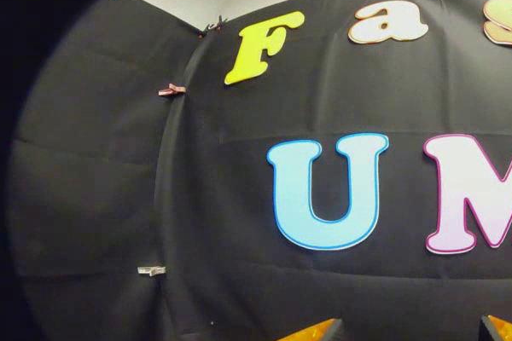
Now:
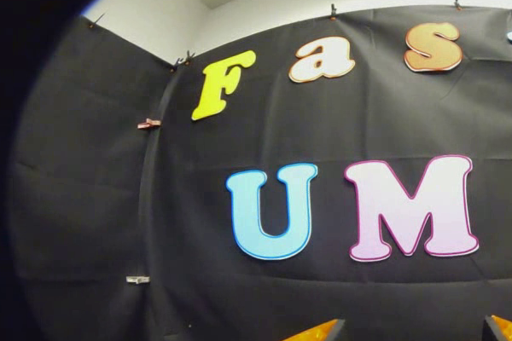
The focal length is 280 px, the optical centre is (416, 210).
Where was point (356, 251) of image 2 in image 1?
[434, 242]
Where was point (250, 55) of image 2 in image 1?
[298, 16]
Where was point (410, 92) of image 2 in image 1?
[494, 64]
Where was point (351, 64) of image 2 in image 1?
[424, 28]
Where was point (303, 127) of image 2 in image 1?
[368, 93]
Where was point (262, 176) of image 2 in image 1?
[315, 148]
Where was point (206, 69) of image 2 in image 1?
[242, 31]
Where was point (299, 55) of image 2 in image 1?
[360, 17]
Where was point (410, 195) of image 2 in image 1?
[501, 177]
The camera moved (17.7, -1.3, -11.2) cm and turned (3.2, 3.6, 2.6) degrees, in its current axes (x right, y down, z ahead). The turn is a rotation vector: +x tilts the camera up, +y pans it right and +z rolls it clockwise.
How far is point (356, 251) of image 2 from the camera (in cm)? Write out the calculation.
Match in image 1: (434, 242)
Lens distortion: too large to triangulate
Depth: about 77.3 cm
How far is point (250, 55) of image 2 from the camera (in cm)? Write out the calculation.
Match in image 1: (298, 16)
Lens distortion: too large to triangulate
Depth: about 85.8 cm
